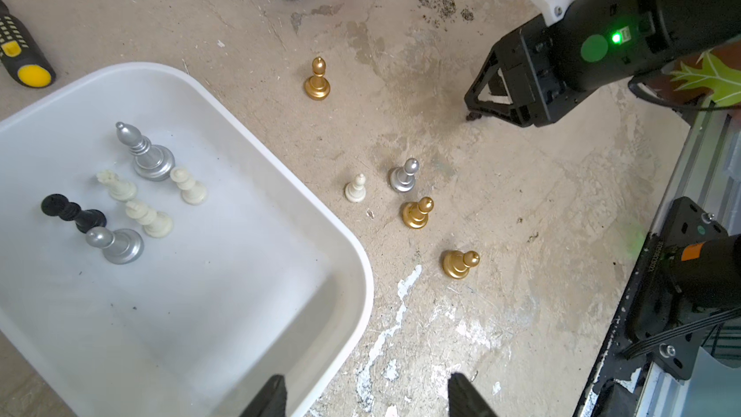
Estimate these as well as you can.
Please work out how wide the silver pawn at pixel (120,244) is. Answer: approximately 0.023 m
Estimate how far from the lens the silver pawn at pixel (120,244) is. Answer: approximately 0.215 m
